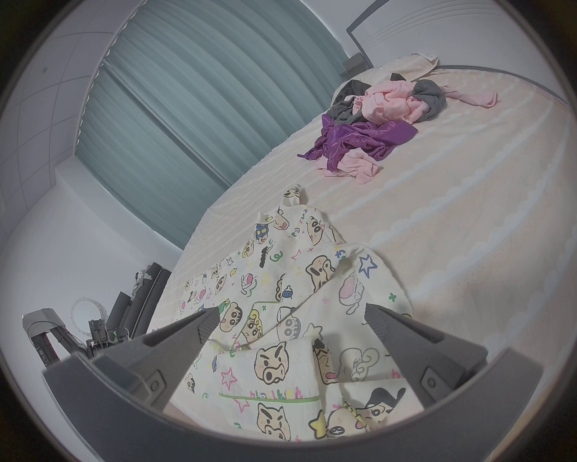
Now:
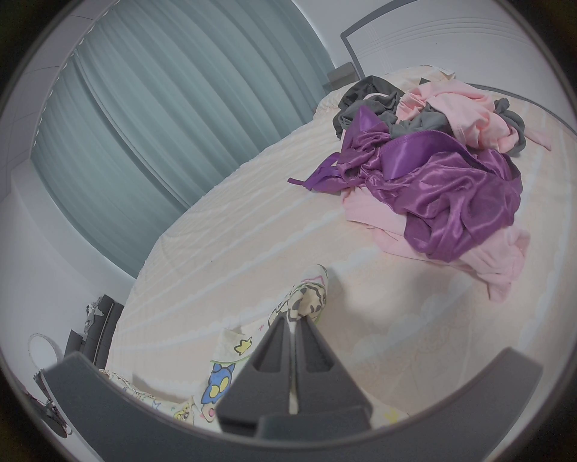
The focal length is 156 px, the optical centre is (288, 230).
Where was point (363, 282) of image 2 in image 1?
[314, 187]
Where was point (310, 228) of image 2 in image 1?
[302, 175]
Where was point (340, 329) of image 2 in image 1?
[302, 201]
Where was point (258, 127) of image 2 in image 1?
[285, 116]
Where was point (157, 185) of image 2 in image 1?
[203, 168]
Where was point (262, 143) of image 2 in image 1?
[289, 129]
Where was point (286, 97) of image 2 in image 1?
[307, 89]
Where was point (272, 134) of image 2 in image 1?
[297, 121]
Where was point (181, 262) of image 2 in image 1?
[234, 210]
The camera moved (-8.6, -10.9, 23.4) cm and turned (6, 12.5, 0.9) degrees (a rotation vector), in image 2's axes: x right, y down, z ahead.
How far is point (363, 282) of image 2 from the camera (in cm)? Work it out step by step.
In image 1: (314, 187)
Lens distortion: too large to triangulate
Depth ≈ 12.7 cm
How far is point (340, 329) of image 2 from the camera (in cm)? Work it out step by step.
In image 1: (302, 201)
Lens distortion: too large to triangulate
Depth ≈ 11.0 cm
